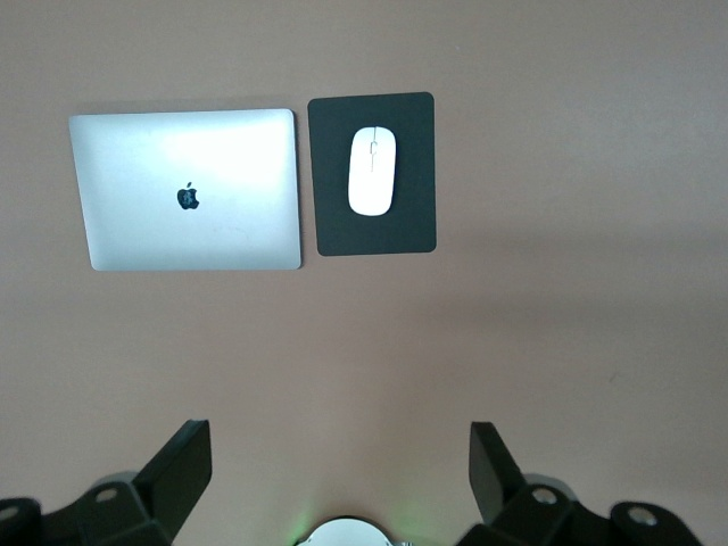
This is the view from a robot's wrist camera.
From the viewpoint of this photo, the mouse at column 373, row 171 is 22.5 in away.
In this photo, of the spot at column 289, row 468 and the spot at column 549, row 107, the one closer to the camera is the spot at column 549, row 107.
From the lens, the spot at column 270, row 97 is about 22.5 in away.
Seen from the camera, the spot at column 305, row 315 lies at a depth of 25.0 in.
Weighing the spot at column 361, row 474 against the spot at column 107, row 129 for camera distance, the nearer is the spot at column 107, row 129.
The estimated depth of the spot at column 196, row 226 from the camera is 24.0 in.
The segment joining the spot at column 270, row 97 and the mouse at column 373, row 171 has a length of 6.5 in.
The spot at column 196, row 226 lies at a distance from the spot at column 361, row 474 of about 17.7 in.
